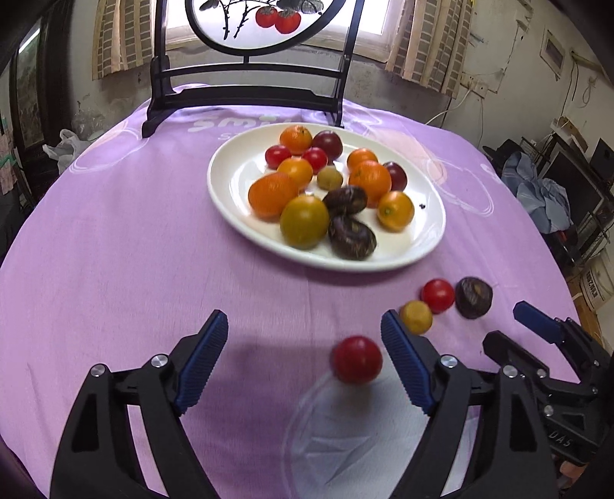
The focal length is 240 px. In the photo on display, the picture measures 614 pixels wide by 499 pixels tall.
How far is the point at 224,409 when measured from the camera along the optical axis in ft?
0.383

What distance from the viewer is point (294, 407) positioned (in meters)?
0.125

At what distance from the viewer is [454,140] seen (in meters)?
0.458

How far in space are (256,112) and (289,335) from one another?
1.297ft

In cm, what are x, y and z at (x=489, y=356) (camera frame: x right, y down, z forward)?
(11.7, 6.5, 10.3)

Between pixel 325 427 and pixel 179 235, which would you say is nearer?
pixel 325 427

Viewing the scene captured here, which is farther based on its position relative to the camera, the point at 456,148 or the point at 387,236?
the point at 456,148

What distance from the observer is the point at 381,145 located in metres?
0.300

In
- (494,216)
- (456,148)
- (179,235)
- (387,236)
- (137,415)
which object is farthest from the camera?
(456,148)

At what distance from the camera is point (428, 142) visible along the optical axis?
0.402 metres

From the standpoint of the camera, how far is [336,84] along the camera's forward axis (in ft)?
1.092

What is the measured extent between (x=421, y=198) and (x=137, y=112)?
586 mm

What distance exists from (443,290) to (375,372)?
0.093 meters

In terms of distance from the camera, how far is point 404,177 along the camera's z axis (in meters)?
0.246

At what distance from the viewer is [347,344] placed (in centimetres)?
13.5

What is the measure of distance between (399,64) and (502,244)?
806mm

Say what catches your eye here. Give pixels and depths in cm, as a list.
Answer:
- dark wrinkled fruit [473,298]: 17.2 cm
- yellow tomato [416,316]: 15.4 cm
- tablecloth [115,238]: 17.4 cm
- white plate [234,184]: 22.9 cm
- red cherry tomato [356,359]: 12.8 cm

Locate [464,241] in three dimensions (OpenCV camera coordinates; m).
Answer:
(0.202, -0.014, 0.247)
